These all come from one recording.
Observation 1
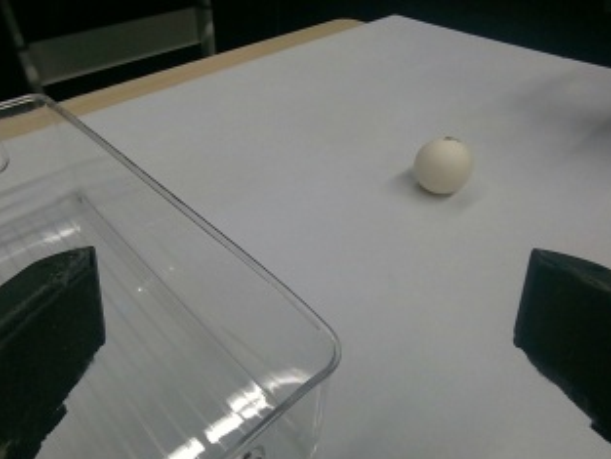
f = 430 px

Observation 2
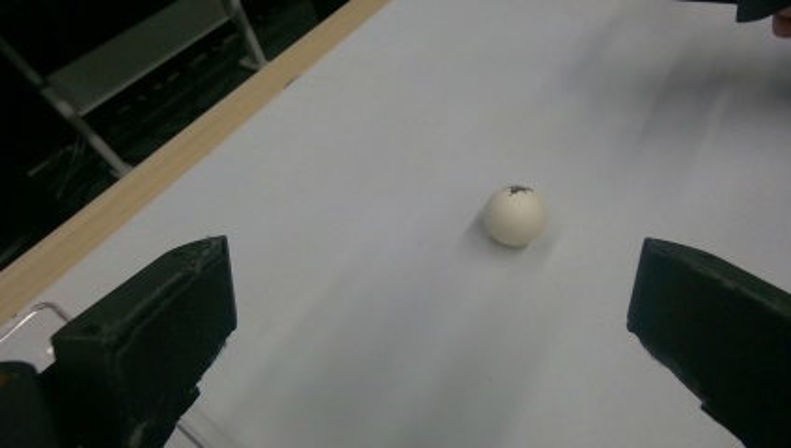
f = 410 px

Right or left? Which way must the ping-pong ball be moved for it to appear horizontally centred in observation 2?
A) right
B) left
B

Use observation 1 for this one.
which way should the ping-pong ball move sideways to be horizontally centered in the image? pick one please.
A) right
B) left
B

